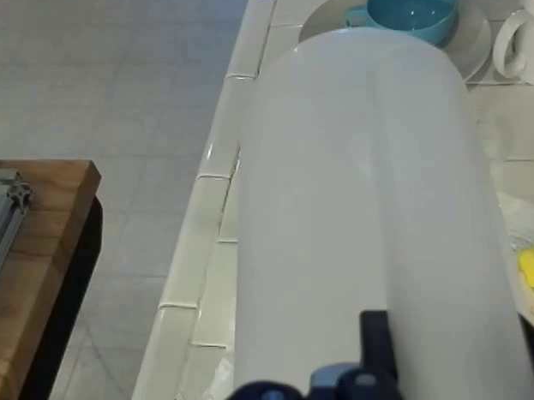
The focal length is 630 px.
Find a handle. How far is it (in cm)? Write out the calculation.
Location: (508, 47)
Opposite edges: (505, 77), (517, 10)
Apparent span = √((517 - 505)² + (77 - 10)²) = 68 px
Physical span ≈ 6.8 cm
Distance = focal length × physical span / apparent span = 630 × 6.8 / 68 = 63.0 cm
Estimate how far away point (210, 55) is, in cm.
234.6
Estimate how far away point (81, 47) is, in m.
2.46
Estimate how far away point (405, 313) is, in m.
0.15
